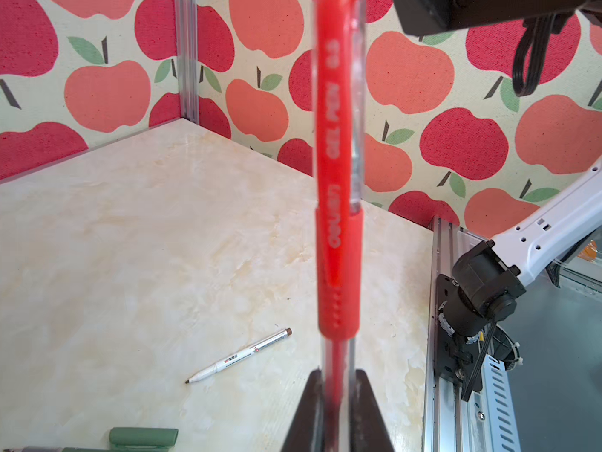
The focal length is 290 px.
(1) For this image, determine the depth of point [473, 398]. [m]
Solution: 0.378m.
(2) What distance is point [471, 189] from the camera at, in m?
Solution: 0.632m.
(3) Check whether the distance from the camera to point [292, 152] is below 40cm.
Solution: No.
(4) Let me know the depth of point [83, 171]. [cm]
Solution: 57.0cm.
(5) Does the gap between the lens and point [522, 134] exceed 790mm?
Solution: No.
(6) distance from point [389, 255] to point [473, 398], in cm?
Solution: 25.7cm.
